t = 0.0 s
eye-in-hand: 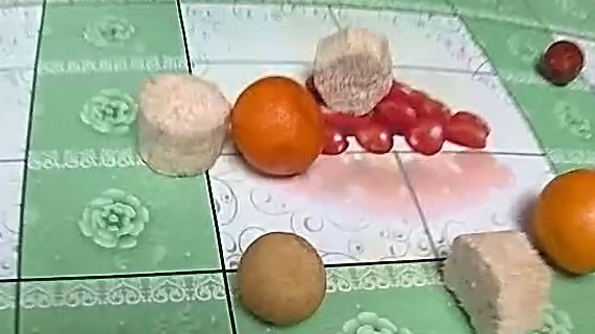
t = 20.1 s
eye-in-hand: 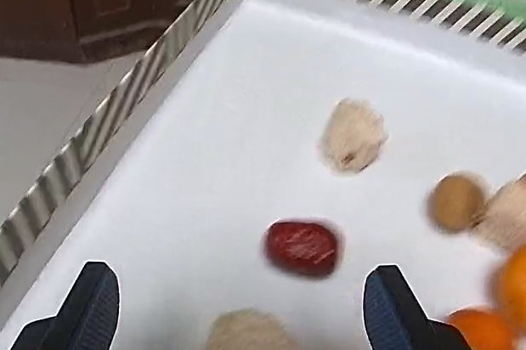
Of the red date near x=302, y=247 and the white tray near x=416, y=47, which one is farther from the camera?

white tray

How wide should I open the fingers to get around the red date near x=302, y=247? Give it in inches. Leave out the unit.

1.1

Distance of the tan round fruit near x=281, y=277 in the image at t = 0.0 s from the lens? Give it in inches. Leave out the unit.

6.4

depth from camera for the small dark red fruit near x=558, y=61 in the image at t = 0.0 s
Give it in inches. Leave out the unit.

10.3

